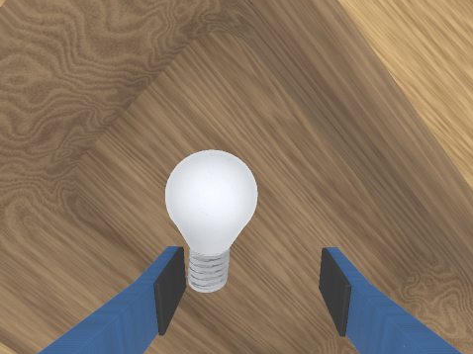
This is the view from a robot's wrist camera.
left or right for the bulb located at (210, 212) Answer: Left.
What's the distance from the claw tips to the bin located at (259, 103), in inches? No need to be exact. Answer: Roughly 4 inches.
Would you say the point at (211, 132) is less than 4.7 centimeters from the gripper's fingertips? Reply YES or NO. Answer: NO.
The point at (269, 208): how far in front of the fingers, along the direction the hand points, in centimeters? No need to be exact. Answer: Roughly 5 centimeters.
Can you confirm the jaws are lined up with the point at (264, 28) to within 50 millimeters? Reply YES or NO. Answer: NO.
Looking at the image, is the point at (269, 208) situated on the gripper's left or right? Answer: Right.
